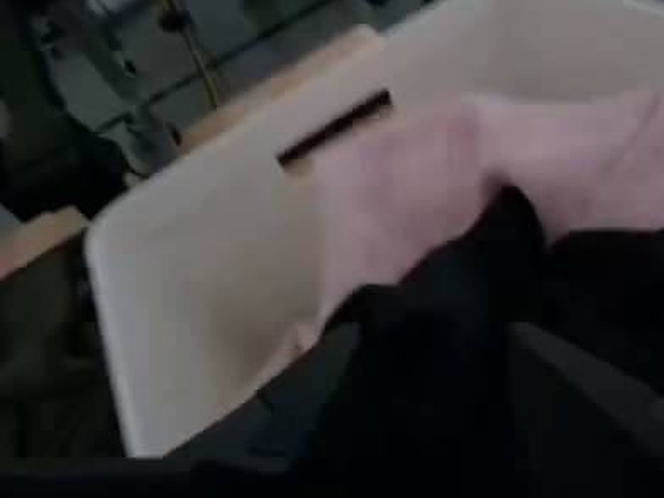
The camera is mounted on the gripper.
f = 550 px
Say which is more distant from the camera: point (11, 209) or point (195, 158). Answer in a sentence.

Point (11, 209) is the farther one.

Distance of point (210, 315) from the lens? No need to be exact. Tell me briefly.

Approximately 34 cm.

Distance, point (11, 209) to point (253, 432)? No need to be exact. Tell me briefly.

102 cm

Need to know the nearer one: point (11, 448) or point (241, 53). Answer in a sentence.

That would be point (11, 448).

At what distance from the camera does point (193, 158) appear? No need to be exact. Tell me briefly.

Roughly 31 cm.

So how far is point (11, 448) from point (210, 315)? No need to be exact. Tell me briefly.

About 20 cm, straight-line.

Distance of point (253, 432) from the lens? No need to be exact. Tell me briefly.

6 cm from the camera.

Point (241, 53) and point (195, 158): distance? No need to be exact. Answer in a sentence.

It's about 226 cm.

